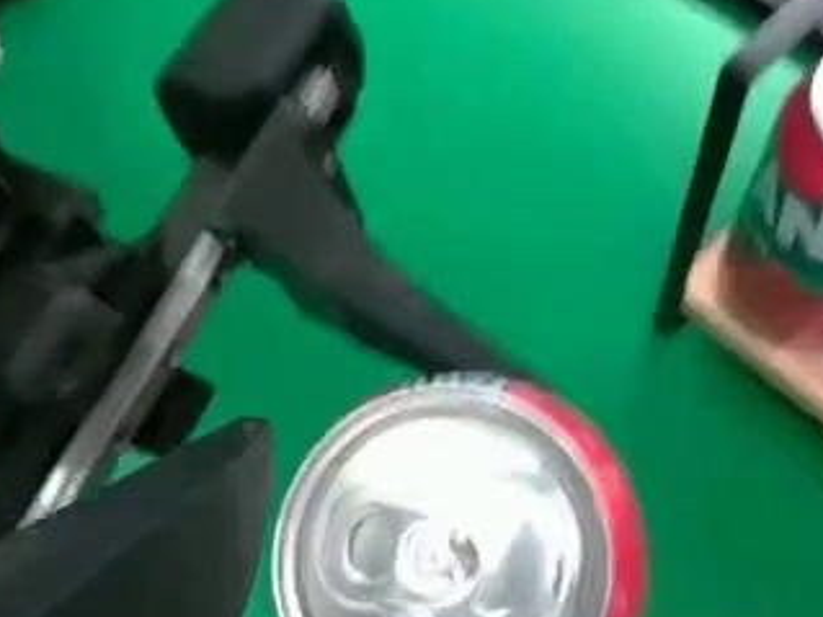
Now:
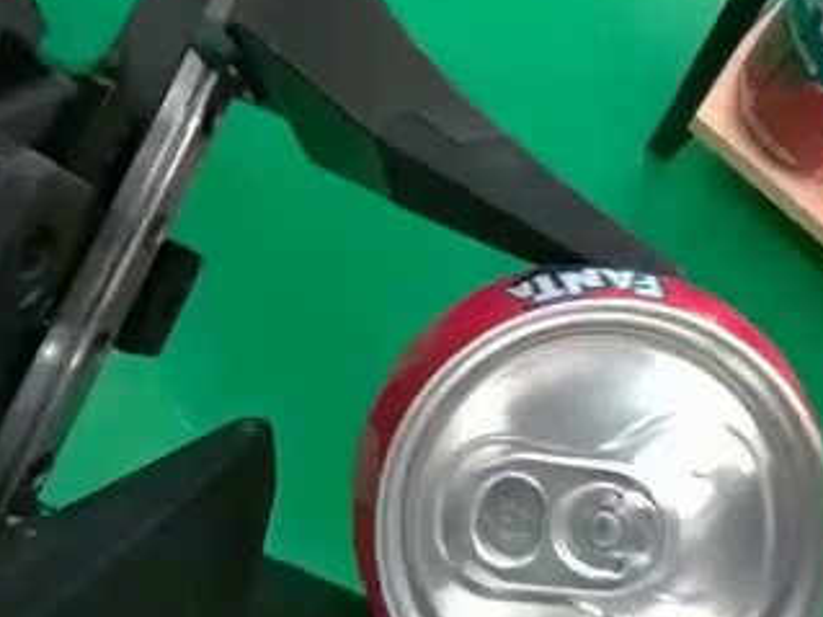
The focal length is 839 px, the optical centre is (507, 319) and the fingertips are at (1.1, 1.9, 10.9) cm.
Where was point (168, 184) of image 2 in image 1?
[182, 322]
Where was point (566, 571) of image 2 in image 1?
[408, 591]
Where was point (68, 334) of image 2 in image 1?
[98, 414]
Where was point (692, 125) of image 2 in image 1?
[684, 304]
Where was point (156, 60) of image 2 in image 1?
[181, 237]
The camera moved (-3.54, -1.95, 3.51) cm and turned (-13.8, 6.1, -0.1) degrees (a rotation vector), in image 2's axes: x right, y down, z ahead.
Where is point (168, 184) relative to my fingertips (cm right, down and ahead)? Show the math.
Same point in image 1: (182, 322)
Lens distortion: small
Corrected for the turn = (182, 322) rotated by (13.8, -6.1, 0.1) degrees = (63, 110)
Shift in x = 63 - 168 = -105 px
Pixels from centre = 63 - 507 = -444 px
Depth = (focal length * move right - pixels from centre * move ahead) / shift = (839 * (-3.54) - (-444) * 3.51) / (-105) = (-2970.06 - (-1558.44)) / (-105) = -1411.62 / (-105) = 13.4 cm
Right of the camera = (x - centre x) * depth / focal length = (168 - 507) * 13.4 / 839 = -5.4 cm
Down from the camera = (y - centre y) * depth / focal length = (184 - 319) * 13.4 / 839 = -2.2 cm
From the fingertips = (right, down, depth) - fingertips = (-5.4, -2.2, 13.4) - (1.1, 1.9, 10.9) = (-6.5, -4.1, 2.5) cm
Between the fingers? no
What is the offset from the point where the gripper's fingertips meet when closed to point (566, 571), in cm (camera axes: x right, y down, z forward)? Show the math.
Same point in image 1: (408, 591)
Lens distortion: small
Corrected for the turn = (408, 591) rotated by (13.8, -6.1, 0.1) degrees = (322, 382)
Shift in x = 322 - 566 = -244 px
Pixels from centre = 322 - 507 = -185 px
Depth = (focal length * move right - pixels from centre * move ahead) / shift = (839 * (-3.54) - (-185) * 3.51) / (-244) = (-2970.06 - (-649.35)) / (-244) = -2320.71 / (-244) = 9.5 cm
Right of the camera = (x - centre x) * depth / focal length = (566 - 507) * 9.5 / 839 = 0.7 cm
Down from the camera = (y - centre y) * depth / focal length = (571 - 319) * 9.5 / 839 = 2.9 cm
From the fingertips = (right, down, depth) - fingertips = (0.7, 2.9, 9.5) - (1.1, 1.9, 10.9) = (-0.4, 1.0, -1.4) cm
Between the fingers? yes
